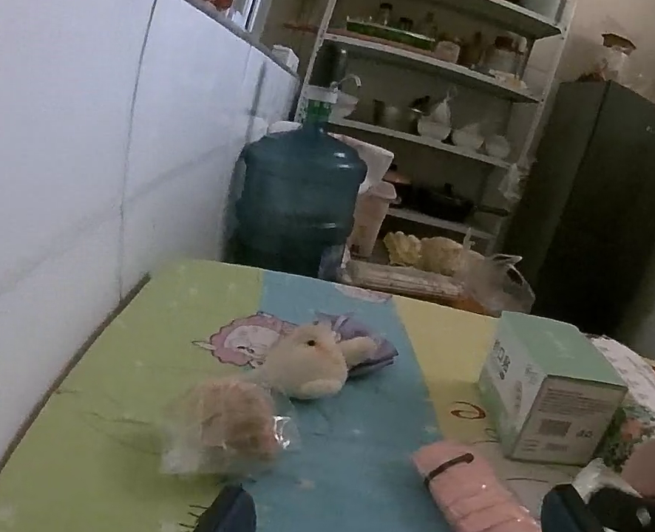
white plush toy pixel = column 304, row 363
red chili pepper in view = False
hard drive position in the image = No hard drive in this image
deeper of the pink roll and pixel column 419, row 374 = pixel column 419, row 374
